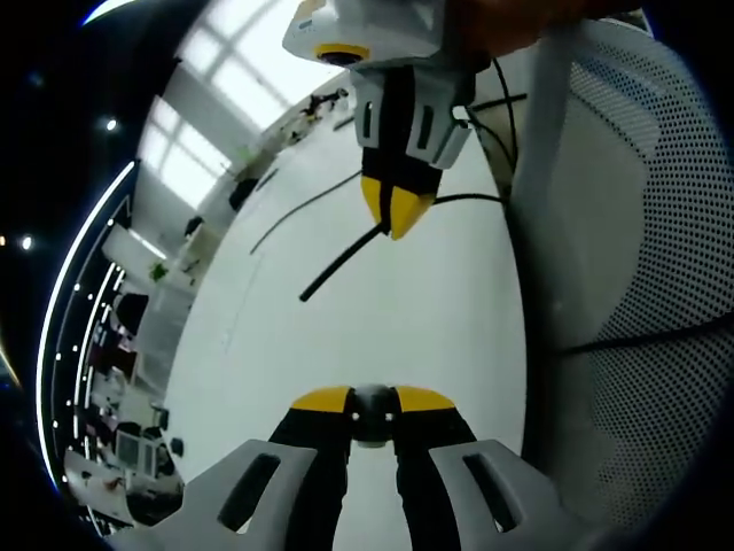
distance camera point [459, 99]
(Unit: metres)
It's 0.092 m away.
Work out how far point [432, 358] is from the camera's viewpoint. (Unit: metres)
Its depth is about 0.229 m.
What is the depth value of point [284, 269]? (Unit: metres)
Approximately 0.490 m.
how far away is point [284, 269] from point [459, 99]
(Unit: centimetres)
~46.2 cm
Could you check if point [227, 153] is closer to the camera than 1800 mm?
no
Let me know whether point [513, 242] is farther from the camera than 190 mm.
yes
